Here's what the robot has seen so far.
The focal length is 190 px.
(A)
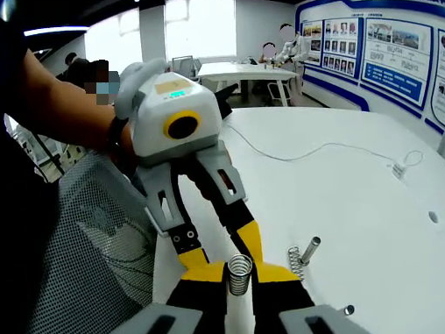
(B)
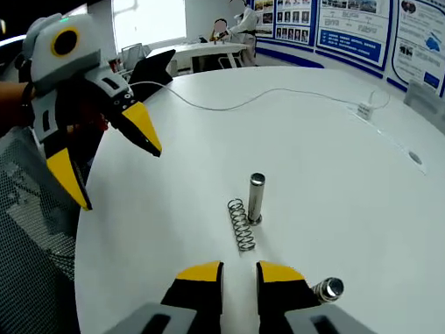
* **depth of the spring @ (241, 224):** 170 mm
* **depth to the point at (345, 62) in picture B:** 1721 mm
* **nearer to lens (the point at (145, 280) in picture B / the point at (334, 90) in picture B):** the point at (145, 280) in picture B
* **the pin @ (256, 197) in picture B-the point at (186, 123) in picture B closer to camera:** the pin @ (256, 197) in picture B
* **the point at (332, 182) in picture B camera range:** 201 mm
